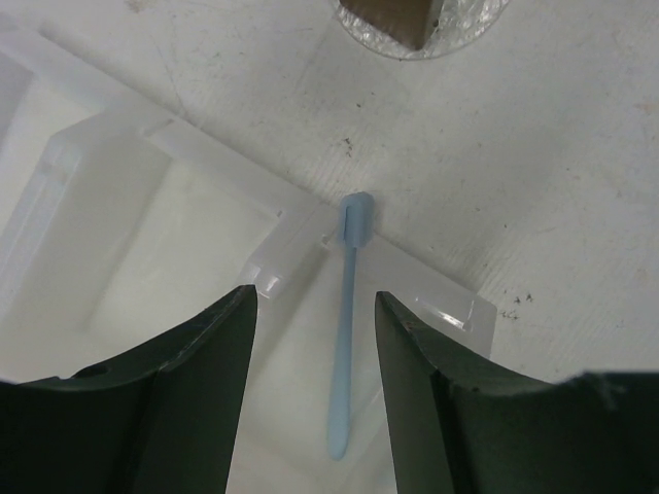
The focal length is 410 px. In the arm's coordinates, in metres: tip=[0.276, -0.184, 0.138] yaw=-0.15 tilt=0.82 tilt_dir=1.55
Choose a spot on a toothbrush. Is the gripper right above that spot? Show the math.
Toothbrush: at (355, 220)
Where the gripper would land: (339, 272)
Gap right in the picture ~ 0.010 m
Gap up in the picture ~ 0.029 m
Picture right, in the arm's axes = (cos(yaw), sin(yaw)) = (cos(-0.15), sin(-0.15)) = (0.989, -0.149)
Picture up, in the arm's axes = (-sin(yaw), cos(yaw)) = (0.149, 0.989)
Move = gap right * picture right + gap up * picture up = 0.010 * (0.989, -0.149) + 0.029 * (0.149, 0.989) = (0.014, 0.027) m
Target = tip + move = (0.276, -0.184) + (0.014, 0.027) = (0.290, -0.157) m
Distance to move = sqrt(0.014**2 + 0.027**2) = 0.030 m
Lined up (within 0.02 m)? 0.030 >= 0.02, so no
